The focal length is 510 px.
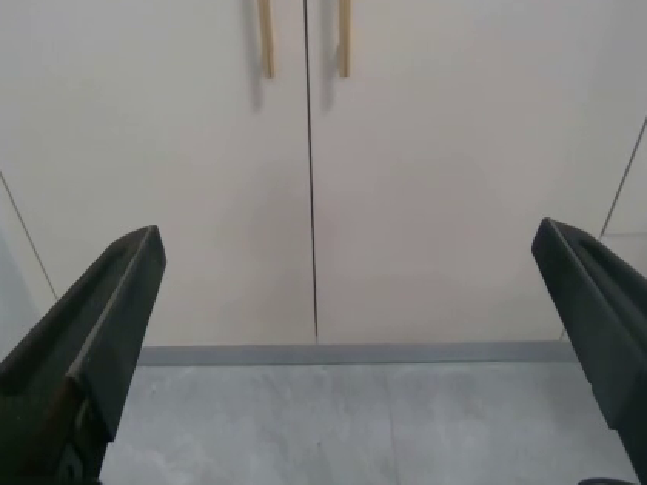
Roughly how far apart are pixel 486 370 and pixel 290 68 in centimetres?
66.7

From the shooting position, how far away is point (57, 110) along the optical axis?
596 mm

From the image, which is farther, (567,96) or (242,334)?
(242,334)

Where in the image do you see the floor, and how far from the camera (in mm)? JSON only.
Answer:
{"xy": [361, 425], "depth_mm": 867}

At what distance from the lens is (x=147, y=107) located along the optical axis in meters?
0.60

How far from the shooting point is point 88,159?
25.11 inches

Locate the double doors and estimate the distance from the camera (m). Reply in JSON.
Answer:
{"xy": [315, 133], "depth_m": 0.629}

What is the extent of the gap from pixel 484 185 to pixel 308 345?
0.41 m

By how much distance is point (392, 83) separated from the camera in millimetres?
593

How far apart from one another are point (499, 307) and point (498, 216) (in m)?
0.19

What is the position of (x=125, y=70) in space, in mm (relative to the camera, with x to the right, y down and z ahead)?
(-226, -197, 573)

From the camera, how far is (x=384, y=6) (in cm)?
54.3

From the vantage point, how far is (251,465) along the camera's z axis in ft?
2.66

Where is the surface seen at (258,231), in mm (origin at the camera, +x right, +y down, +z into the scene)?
(-94, -15, 718)

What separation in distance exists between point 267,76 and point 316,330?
44.5 centimetres

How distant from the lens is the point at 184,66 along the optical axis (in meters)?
0.57

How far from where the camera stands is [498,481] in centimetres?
78.9

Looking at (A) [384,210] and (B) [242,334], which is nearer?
(A) [384,210]

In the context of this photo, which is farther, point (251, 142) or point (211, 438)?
point (211, 438)
